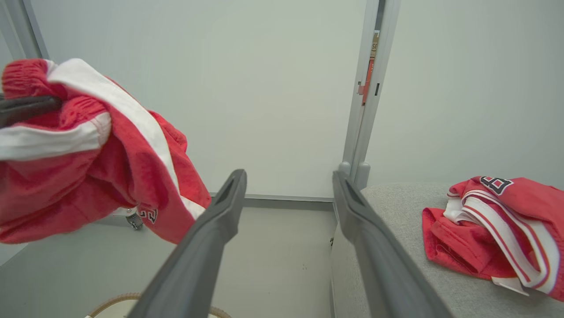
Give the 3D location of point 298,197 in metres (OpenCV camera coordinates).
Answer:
(0.063, 0.147, 0.831)

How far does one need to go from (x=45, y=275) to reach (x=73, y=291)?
131 millimetres

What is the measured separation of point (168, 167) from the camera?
0.544 feet

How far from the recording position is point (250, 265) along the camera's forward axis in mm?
649

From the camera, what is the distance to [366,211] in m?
0.082

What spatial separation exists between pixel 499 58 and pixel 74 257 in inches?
55.71

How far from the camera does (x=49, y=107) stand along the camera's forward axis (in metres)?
0.139

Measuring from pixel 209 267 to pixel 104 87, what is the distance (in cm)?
16.3

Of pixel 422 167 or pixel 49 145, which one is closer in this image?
pixel 49 145

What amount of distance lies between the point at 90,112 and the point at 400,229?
0.391 metres

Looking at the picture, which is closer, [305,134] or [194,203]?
[194,203]

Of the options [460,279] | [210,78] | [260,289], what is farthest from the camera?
[210,78]

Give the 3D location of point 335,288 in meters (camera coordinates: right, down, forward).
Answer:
(0.110, 0.263, 0.436)

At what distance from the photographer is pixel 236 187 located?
0.097m

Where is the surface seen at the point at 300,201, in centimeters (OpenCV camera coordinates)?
(8.1, 18.1, 91.7)

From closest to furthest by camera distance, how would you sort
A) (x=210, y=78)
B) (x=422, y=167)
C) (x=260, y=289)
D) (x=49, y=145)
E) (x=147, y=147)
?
(x=49, y=145)
(x=147, y=147)
(x=260, y=289)
(x=210, y=78)
(x=422, y=167)

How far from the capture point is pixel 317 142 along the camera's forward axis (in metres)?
0.730

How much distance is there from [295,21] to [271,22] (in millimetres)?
67

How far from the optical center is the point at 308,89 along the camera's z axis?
65.6 cm

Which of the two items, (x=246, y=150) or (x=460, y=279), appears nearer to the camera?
(x=460, y=279)

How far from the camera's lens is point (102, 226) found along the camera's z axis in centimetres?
77.4

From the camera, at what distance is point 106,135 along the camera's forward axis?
14.3 cm

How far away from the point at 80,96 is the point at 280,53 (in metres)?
0.556
